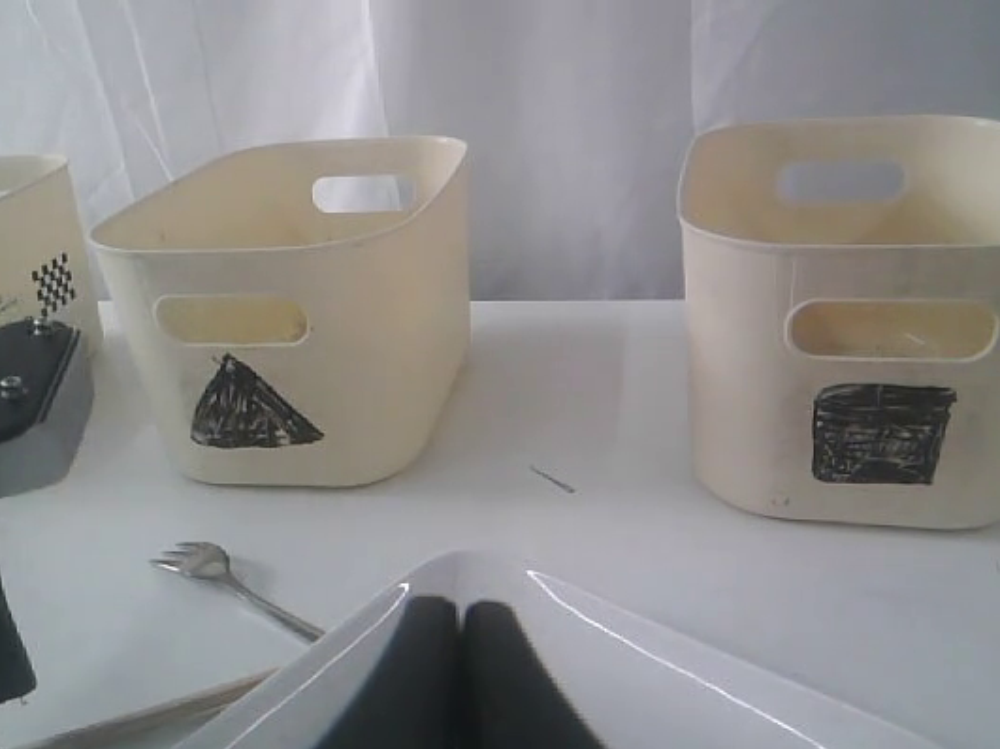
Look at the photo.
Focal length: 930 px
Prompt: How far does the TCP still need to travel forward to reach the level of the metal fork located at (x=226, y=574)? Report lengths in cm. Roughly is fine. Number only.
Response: 32

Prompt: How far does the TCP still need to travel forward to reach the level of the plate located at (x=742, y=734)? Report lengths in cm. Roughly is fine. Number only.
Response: 18

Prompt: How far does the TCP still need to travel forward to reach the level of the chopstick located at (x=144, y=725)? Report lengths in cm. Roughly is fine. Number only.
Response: 22

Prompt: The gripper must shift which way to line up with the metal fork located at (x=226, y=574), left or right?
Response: left

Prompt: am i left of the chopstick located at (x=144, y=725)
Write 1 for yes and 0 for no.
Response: 0

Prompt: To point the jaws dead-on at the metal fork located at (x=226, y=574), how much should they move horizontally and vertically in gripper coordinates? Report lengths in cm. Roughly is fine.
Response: 12 to the left, 17 down

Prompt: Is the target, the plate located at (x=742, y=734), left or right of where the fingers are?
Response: right

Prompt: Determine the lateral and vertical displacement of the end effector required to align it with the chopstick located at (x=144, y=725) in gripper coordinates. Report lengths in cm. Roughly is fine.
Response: 13 to the left, 19 down

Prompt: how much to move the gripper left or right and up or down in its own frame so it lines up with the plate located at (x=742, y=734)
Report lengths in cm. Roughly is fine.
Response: 11 to the right, 16 down

